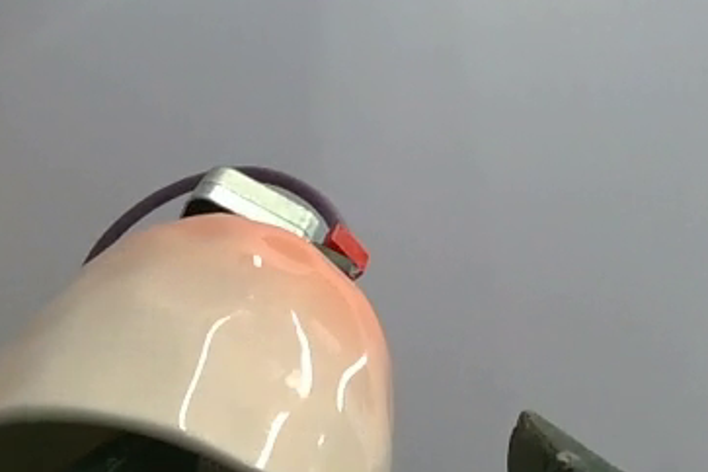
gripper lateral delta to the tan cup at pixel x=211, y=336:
left 2.4 centimeters
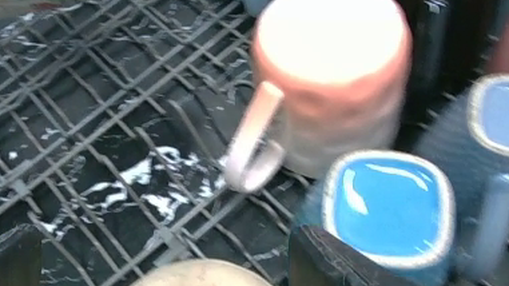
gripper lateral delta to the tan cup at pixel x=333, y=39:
right 8.2 centimeters
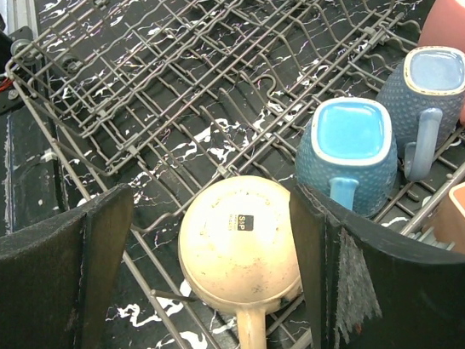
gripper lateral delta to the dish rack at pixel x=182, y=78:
left 4.8 centimeters
